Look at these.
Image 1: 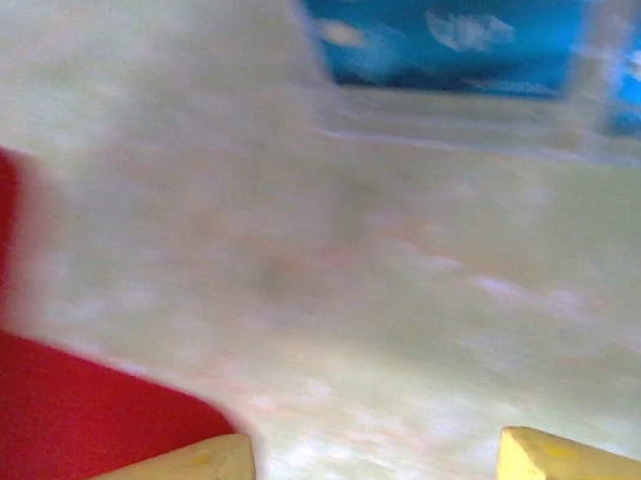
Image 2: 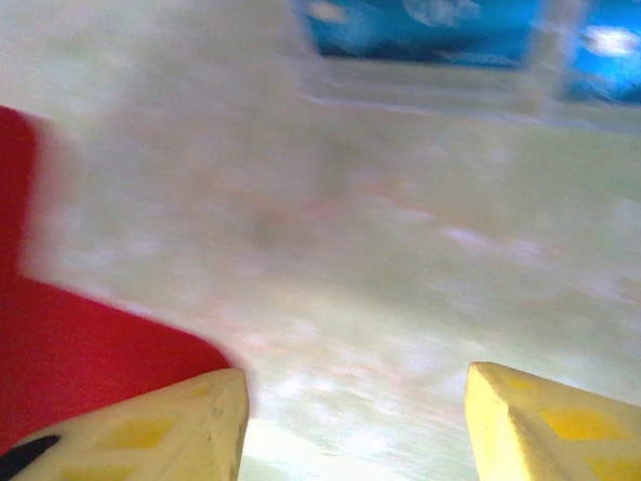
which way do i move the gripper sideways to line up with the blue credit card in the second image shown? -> right
